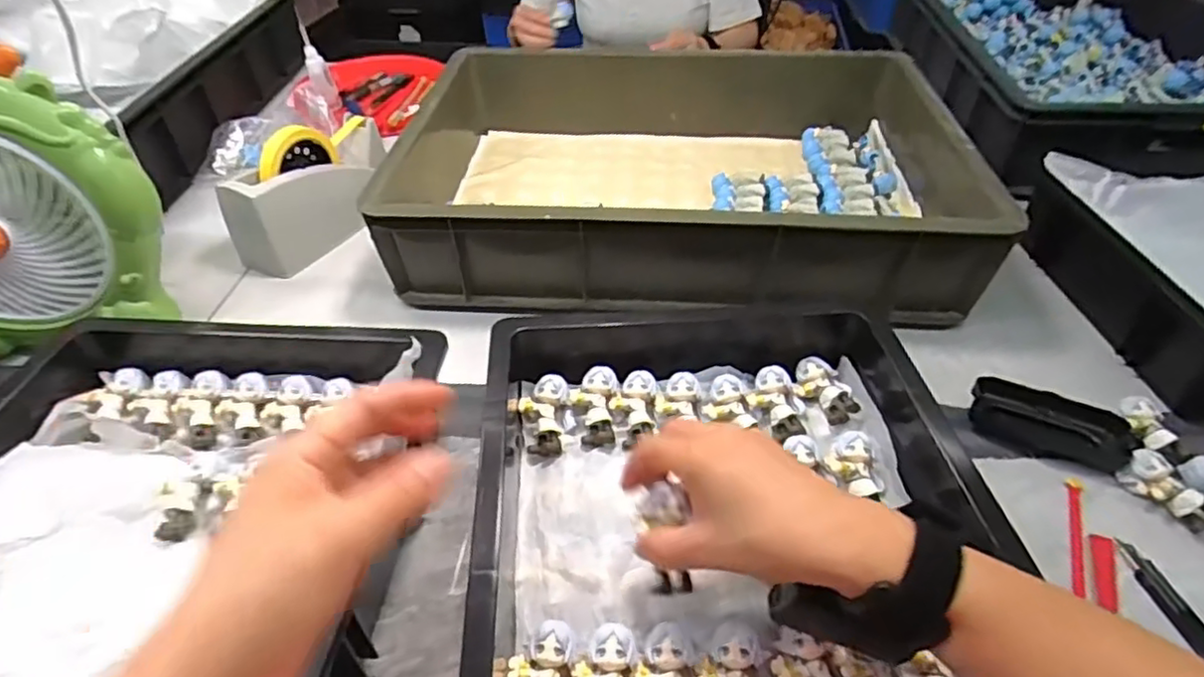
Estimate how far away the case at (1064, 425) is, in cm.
54.4
